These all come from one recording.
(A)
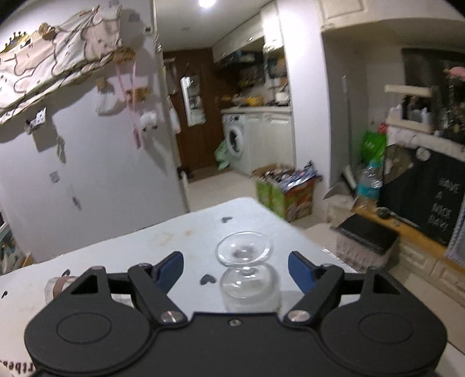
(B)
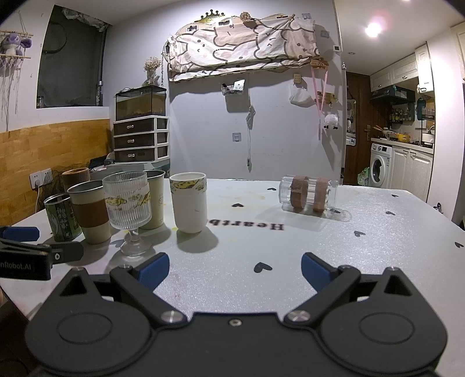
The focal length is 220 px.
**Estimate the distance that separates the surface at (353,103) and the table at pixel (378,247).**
128.8 inches

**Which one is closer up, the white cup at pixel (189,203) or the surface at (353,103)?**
the white cup at pixel (189,203)

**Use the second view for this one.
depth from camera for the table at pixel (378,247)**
11.9 inches

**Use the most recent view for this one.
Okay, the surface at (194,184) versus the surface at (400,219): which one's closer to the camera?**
the surface at (194,184)

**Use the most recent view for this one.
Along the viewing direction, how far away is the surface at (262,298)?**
8.7 inches

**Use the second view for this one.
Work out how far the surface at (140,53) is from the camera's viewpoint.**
45.9 inches

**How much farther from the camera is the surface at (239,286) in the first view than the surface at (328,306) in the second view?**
6.2 inches

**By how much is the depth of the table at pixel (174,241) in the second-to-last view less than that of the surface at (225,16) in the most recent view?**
22.2 inches

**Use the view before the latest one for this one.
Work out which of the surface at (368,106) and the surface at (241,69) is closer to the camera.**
the surface at (368,106)

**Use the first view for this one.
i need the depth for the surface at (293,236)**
15.6 inches

